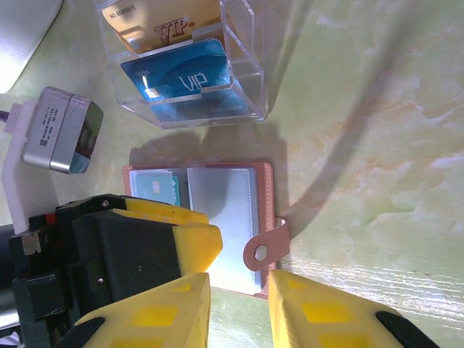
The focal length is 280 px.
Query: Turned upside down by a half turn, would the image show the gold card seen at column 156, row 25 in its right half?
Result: yes
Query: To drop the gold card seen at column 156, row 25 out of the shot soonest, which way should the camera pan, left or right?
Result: right
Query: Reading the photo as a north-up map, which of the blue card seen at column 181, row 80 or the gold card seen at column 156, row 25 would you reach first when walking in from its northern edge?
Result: the gold card
